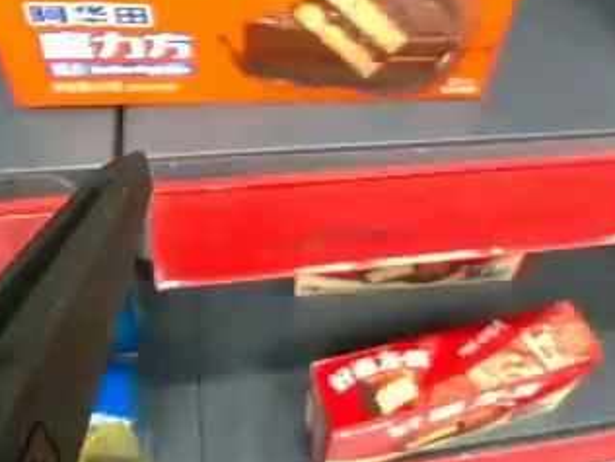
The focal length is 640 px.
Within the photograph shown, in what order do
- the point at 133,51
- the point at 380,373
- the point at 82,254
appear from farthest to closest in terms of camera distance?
the point at 380,373 → the point at 133,51 → the point at 82,254

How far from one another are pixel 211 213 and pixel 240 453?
393mm

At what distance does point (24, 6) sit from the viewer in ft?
0.674

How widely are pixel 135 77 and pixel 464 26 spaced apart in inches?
4.74

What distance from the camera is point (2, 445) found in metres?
0.071

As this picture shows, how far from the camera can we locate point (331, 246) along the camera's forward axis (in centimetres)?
24.7

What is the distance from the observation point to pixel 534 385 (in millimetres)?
519

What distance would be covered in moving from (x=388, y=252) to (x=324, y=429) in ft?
0.965

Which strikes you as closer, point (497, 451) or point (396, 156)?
point (396, 156)

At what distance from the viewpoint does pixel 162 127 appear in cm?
23.8

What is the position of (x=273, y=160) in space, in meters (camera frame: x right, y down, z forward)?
(-0.012, -0.026, 0.235)

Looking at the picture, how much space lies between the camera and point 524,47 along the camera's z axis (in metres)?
0.277

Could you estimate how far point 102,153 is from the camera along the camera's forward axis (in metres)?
0.232

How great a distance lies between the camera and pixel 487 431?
58.2cm

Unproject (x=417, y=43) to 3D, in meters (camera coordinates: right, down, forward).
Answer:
(0.040, -0.069, 0.229)

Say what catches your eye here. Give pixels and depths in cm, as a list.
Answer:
- red packet [454, 381]: 50.4 cm

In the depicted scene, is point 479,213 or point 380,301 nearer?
point 479,213

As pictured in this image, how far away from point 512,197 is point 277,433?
0.399m
